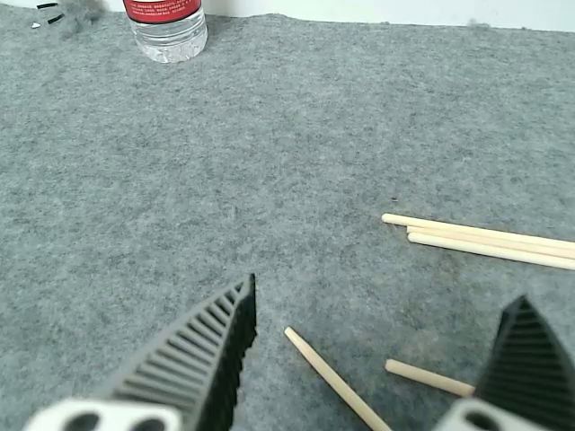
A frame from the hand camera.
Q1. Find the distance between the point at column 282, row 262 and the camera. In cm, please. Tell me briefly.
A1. Somewhere near 22.0 centimetres.

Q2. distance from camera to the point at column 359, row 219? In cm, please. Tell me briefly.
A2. Looks like 23.7 centimetres.

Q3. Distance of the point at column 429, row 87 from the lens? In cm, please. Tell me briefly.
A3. 31.3 centimetres from the camera.

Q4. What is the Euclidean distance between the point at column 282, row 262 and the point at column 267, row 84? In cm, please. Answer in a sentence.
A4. I'd say 16.5 centimetres.

